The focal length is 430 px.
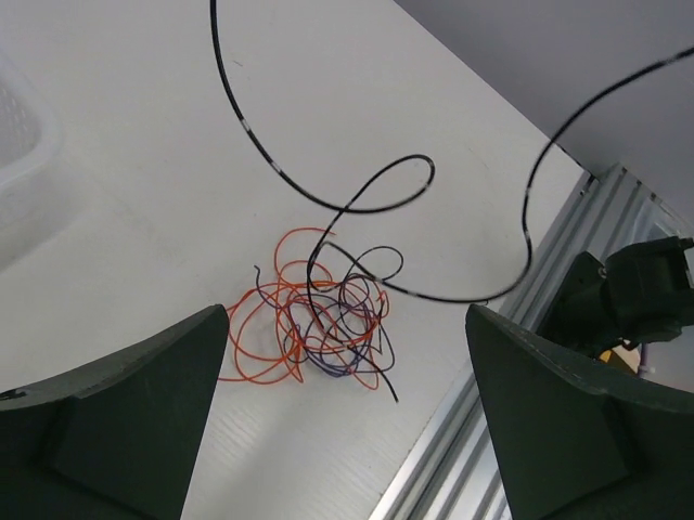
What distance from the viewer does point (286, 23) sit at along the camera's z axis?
557 mm

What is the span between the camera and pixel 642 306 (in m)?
0.374

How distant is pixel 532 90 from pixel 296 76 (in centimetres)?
39.2

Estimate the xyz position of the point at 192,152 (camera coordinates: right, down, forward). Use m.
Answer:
(-0.148, -0.120, 0.440)

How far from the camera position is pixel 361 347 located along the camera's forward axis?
0.402 metres

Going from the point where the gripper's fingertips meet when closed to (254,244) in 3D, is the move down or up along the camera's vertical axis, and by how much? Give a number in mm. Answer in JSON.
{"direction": "up", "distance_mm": 41}

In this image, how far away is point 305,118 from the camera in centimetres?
50.1

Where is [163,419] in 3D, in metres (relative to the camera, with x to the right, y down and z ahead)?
(-0.041, 0.036, 0.101)

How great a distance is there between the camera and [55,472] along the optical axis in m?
0.066

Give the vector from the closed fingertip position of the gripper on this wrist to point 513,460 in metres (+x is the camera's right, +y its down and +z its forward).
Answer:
(0.047, 0.032, -0.043)

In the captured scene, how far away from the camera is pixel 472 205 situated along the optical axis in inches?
20.50

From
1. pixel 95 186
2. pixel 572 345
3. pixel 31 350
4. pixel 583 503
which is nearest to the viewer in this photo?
pixel 583 503

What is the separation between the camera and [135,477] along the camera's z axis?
8.9 centimetres

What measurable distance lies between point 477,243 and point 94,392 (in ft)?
1.555

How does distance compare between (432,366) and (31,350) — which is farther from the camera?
(432,366)

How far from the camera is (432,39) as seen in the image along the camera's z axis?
63.2cm

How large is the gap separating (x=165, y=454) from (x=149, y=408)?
16mm

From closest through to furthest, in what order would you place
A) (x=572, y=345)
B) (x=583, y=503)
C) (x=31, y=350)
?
(x=583, y=503) < (x=31, y=350) < (x=572, y=345)

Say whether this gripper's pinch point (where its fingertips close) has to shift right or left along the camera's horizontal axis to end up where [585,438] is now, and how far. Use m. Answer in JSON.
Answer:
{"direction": "right", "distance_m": 0.046}

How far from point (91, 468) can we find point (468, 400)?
39.7 centimetres

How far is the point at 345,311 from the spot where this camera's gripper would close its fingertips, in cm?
26.3

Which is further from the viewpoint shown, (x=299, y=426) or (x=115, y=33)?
(x=115, y=33)

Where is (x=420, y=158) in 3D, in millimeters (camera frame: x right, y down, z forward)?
(104, -137, 528)

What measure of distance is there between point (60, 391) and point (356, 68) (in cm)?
56.6

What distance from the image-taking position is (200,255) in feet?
1.308

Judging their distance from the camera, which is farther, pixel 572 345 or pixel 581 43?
pixel 581 43

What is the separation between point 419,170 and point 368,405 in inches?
11.28
